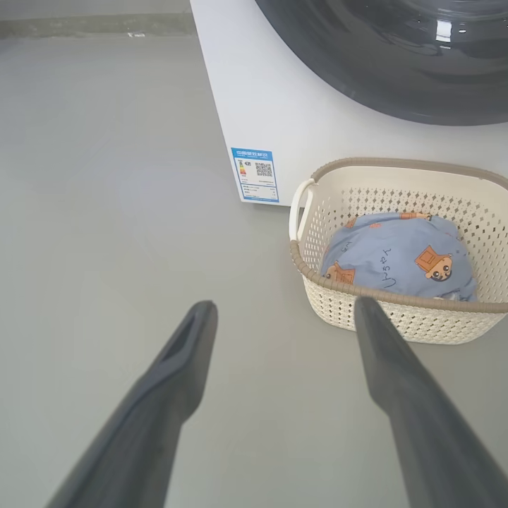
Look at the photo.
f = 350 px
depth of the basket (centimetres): 38.8
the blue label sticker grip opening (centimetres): 6.5
